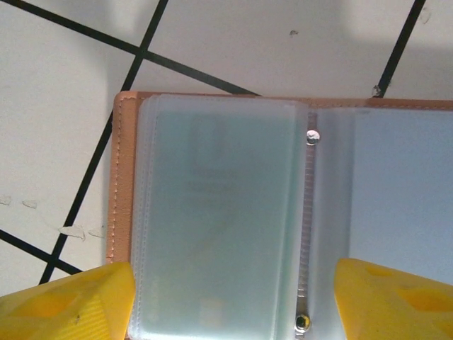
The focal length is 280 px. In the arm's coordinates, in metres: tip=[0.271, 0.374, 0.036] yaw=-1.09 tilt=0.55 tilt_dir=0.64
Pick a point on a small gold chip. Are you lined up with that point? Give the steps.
Small gold chip: at (212, 309)
Going straight down, the gripper lands at: (235, 266)
Offset right in the picture ≈ -0.009 m
Offset up in the picture ≈ -0.017 m
Picture right, in the arm's axes = (cos(yaw), sin(yaw)) = (cos(-1.09), sin(-1.09)) = (0.462, -0.887)
Picture up, in the arm's axes = (-sin(yaw), cos(yaw)) = (0.887, 0.462)
Move = offset right · picture right + offset up · picture up = -0.009 · (0.462, -0.887) + (-0.017) · (0.887, 0.462) = (-0.019, 0.000) m
Goal = tip + move = (0.271, 0.374) + (-0.019, 0.000) = (0.252, 0.374) m
Distance to move = √((-0.019)² + 0.000²) = 0.019 m
Lined up (within 0.02 m)? 0.019 < 0.02, so yes
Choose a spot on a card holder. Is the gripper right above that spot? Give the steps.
Card holder: at (212, 213)
Going straight down, the gripper lands at: (235, 266)
Offset right in the picture ≈ -0.008 m
Offset up in the picture ≈ 0.020 m
Picture right, in the arm's axes = (cos(yaw), sin(yaw)) = (cos(-1.09), sin(-1.09)) = (0.462, -0.887)
Picture up, in the arm's axes = (-sin(yaw), cos(yaw)) = (0.887, 0.462)
Move = offset right · picture right + offset up · picture up = -0.008 · (0.462, -0.887) + 0.020 · (0.887, 0.462) = (0.014, 0.016) m
Goal = tip + move = (0.271, 0.374) + (0.014, 0.016) = (0.285, 0.390) m
Distance to move = √(0.014² + 0.016²) = 0.021 m
Lined up (within 0.02 m)? 0.021 ≥ 0.02, so no
